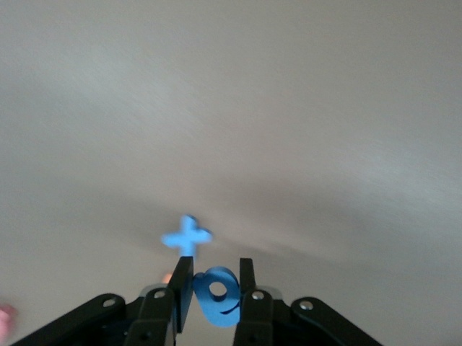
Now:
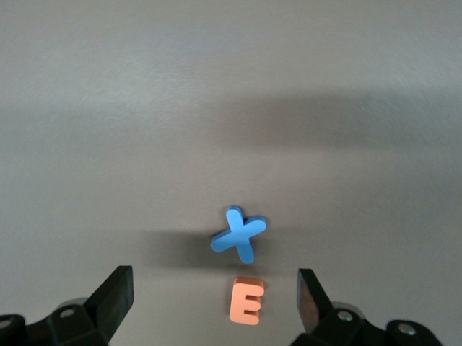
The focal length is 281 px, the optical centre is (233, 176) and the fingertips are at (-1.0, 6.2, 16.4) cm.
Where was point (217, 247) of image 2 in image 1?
[166, 241]
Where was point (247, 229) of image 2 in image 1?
[193, 234]
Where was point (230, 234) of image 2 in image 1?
[178, 234]
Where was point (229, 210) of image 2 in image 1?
[184, 217]
